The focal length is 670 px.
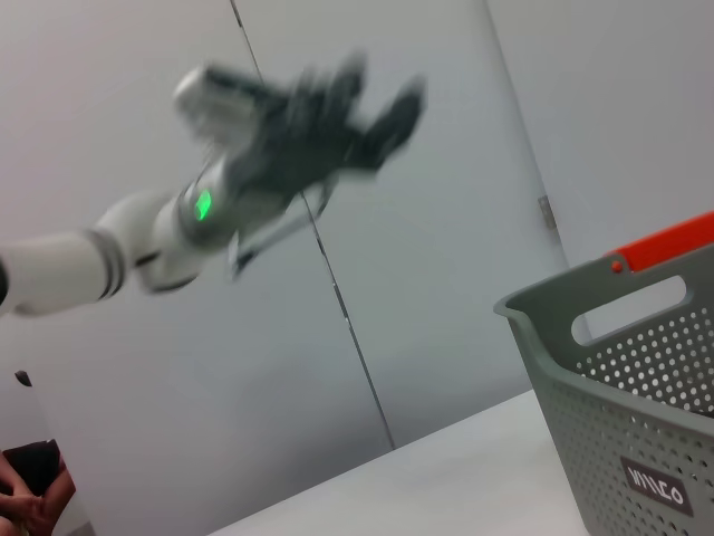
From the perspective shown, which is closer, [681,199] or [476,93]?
[681,199]

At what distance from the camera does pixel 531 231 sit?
89.0cm

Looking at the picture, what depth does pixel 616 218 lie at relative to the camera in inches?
30.47

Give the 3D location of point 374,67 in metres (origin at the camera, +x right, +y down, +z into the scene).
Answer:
(0.012, -0.255, 0.854)

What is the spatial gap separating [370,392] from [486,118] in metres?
0.388

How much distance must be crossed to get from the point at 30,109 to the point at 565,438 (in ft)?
2.373

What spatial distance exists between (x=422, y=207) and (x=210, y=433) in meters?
0.406

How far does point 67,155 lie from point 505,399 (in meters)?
0.643

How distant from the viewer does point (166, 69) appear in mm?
837

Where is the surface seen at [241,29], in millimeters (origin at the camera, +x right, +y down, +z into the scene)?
(-152, -297, 840)

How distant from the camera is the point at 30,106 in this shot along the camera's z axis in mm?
831

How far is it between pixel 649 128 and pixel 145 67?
58.4 centimetres

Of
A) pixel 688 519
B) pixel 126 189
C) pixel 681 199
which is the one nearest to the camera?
pixel 688 519

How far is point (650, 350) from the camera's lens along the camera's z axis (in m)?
0.568

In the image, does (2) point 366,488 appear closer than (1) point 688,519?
No

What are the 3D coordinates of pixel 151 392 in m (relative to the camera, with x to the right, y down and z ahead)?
(-0.275, 0.158, 0.877)

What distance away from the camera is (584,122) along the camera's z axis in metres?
0.775

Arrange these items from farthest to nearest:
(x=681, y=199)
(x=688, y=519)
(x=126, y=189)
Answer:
(x=126, y=189) → (x=681, y=199) → (x=688, y=519)

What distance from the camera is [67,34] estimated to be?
0.826 metres

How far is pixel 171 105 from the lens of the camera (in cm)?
84.1

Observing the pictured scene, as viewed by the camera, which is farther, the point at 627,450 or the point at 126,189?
the point at 126,189

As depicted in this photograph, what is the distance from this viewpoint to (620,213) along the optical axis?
0.764 metres

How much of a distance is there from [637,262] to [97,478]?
714mm
